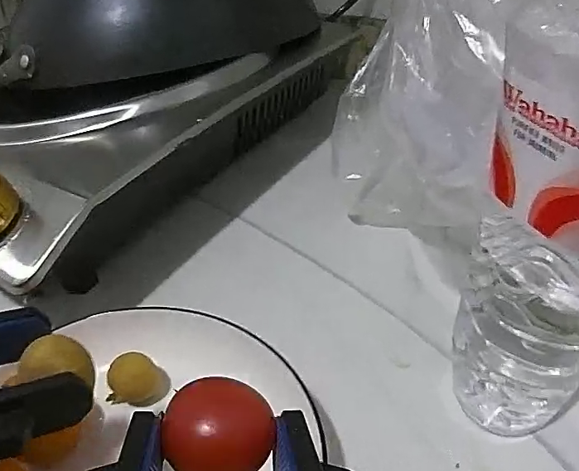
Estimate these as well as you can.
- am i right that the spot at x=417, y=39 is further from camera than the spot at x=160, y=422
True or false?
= true
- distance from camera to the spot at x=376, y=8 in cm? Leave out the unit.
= 50.1
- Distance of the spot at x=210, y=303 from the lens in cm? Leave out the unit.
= 29.2
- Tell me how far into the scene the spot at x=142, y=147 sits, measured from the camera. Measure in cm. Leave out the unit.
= 28.3
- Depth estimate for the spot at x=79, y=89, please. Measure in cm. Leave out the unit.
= 34.2
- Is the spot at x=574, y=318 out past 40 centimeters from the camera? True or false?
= false
